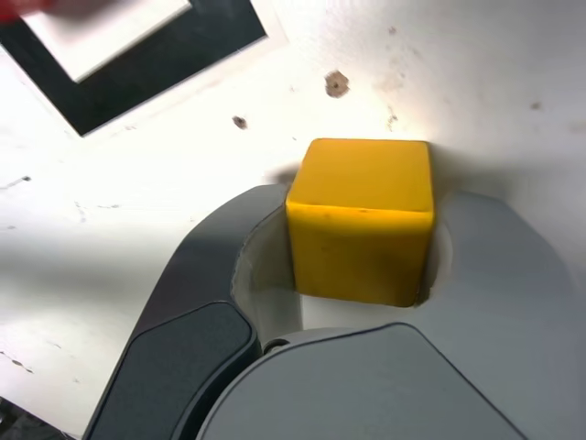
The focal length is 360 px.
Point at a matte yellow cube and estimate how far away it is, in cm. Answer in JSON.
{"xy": [359, 203], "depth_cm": 9.7}
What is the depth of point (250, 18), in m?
0.110
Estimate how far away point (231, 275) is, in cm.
8.1
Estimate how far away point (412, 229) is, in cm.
9.4
